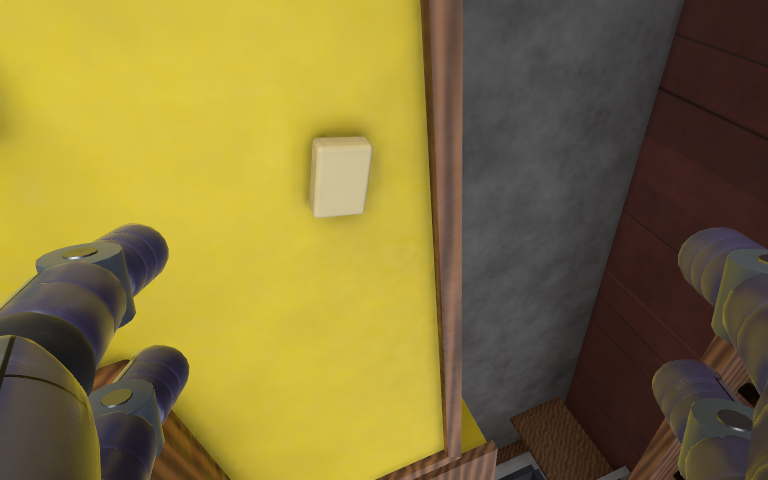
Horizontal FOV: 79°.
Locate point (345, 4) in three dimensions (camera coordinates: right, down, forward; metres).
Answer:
(-0.051, -0.311, 0.616)

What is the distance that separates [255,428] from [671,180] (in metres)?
2.354

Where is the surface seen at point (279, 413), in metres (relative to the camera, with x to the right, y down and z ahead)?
(-0.252, 0.419, 1.128)

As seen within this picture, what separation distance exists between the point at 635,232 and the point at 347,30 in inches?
105.39

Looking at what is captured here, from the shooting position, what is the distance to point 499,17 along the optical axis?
179.4cm

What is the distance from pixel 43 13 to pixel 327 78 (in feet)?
1.089

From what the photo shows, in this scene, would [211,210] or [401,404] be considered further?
[401,404]

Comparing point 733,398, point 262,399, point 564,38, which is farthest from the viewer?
point 564,38

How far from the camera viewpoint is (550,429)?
4.046 m

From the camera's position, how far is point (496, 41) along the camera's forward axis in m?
1.852

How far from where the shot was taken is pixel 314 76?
66.0 cm

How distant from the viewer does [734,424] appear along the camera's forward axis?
11.9 cm

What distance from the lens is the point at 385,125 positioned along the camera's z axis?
748mm

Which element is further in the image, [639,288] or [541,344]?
[541,344]

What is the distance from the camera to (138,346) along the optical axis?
2.773 feet

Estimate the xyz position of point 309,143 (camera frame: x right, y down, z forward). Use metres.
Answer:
(-0.115, -0.149, 0.720)

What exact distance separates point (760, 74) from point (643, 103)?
533 millimetres

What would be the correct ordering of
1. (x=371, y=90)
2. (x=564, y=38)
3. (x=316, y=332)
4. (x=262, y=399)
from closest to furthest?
(x=371, y=90)
(x=316, y=332)
(x=262, y=399)
(x=564, y=38)

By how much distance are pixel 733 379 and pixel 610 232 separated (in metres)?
1.241

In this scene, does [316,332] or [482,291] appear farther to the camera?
[482,291]

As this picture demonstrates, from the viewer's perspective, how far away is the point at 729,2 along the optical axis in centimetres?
188.1

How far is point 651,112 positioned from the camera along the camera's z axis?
7.916 ft

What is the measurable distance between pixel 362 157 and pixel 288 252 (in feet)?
0.765
